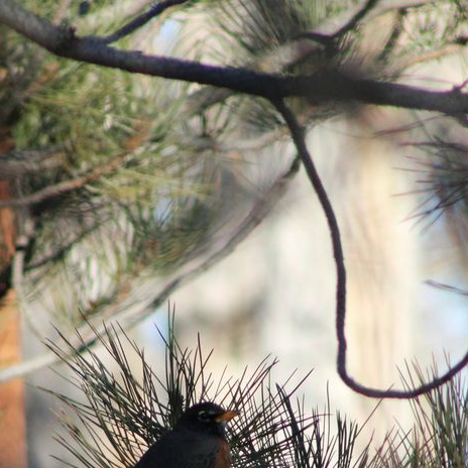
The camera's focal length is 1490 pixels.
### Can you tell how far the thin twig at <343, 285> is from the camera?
1.21 metres

